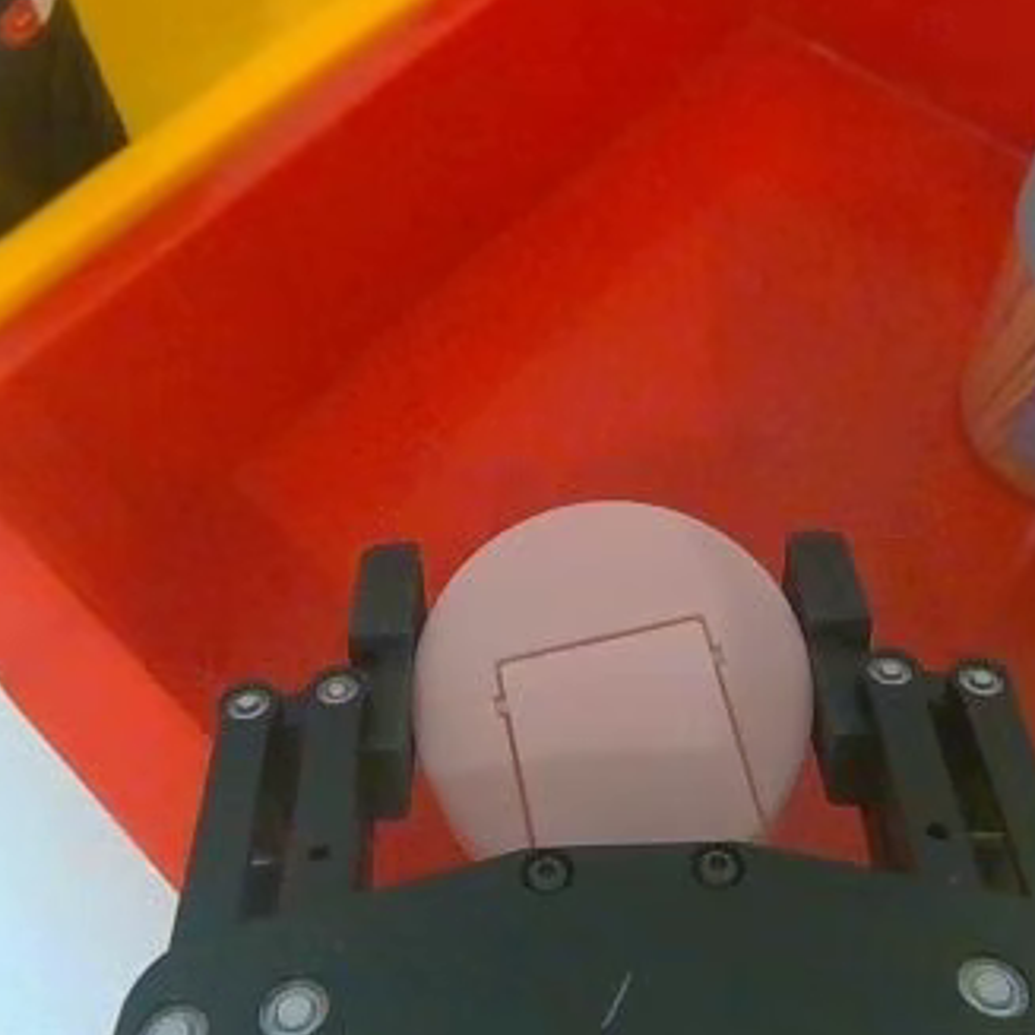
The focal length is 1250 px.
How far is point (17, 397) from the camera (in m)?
0.205
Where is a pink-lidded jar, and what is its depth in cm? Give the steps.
Location: (599, 732)
Edges: (416, 686), (805, 663)
Size in the image = √((805 - 416)² + (686 - 663)²) = 390 px
Real size ≈ 4.6 cm
Depth = focal length × real size / size in the image = 1250 × 4.6 / 390 = 14.7 cm
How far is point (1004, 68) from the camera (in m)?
0.279
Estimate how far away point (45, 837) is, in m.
0.231
